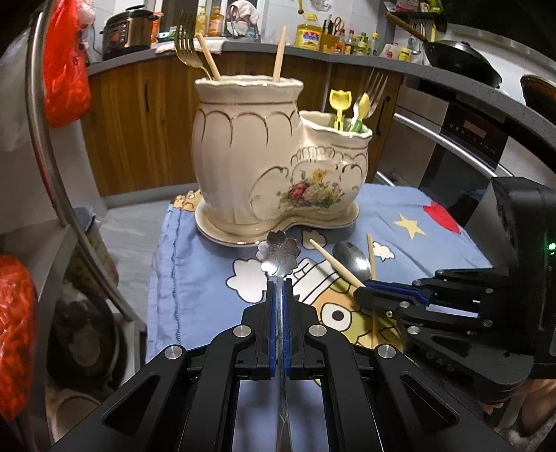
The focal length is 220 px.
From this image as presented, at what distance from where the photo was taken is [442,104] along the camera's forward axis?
40.5 centimetres

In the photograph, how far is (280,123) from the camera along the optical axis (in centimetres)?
14.4

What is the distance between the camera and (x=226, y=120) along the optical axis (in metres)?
0.134

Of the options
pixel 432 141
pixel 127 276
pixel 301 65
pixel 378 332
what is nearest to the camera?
pixel 378 332

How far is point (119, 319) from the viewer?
0.488 m

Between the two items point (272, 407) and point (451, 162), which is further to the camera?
point (451, 162)

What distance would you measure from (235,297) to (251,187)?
90 millimetres

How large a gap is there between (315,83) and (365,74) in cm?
30.9

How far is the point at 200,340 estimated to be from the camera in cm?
14.0

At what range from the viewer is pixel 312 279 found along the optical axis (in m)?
0.198

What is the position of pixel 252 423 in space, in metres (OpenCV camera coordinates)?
(-0.017, 0.125, 0.099)

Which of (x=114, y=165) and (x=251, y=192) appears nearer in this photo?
(x=251, y=192)

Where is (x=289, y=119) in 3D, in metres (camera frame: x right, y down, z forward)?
(0.008, -0.077, 0.148)

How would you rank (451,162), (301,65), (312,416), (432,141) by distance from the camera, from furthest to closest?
1. (301,65)
2. (432,141)
3. (451,162)
4. (312,416)

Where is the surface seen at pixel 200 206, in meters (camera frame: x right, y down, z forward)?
(-0.083, -0.021, 0.228)

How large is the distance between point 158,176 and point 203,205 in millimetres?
957

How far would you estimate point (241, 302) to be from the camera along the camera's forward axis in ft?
0.566

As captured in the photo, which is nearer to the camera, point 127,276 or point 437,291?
point 437,291

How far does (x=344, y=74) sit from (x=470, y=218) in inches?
30.08

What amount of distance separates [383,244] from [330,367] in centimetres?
22.1

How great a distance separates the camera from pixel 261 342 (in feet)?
0.244

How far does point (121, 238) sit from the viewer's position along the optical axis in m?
0.860

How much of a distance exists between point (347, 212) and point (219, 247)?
0.477ft
